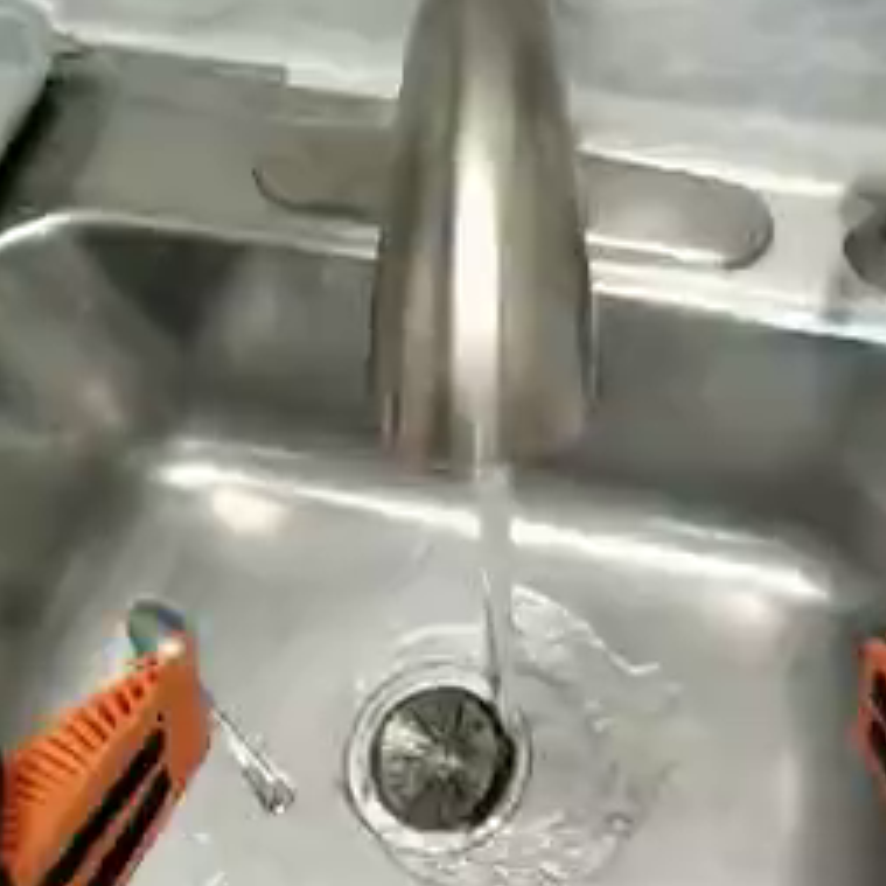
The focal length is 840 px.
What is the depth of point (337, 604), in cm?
55.6
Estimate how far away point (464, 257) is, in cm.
17.0
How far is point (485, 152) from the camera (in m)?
0.169
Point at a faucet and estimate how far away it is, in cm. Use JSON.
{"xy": [481, 309], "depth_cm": 17.1}
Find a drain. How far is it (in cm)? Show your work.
Position in the image: (435, 765)
Endpoints: (366, 811), (502, 726)
Apparent size = sqrt((502 - 366)**2 + (811 - 726)**2) = 160 px
Real size ~ 9.8 cm
Depth = focal length * real size / apparent size = 840 * 9.8 / 160 = 51.5 cm
